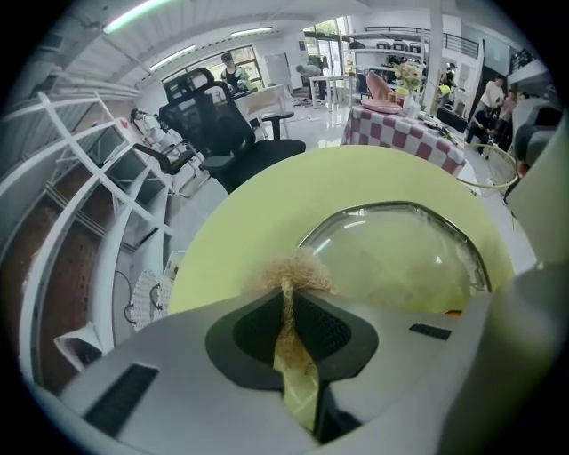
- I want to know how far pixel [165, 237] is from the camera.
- 129.5 cm
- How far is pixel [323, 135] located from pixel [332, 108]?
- 170.5 cm
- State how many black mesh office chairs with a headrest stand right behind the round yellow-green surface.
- one
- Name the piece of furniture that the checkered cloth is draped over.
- a table
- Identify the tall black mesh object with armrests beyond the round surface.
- an office chair
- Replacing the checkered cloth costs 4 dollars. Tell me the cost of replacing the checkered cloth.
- 4 dollars
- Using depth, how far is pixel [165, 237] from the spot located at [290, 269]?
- 186.1 cm
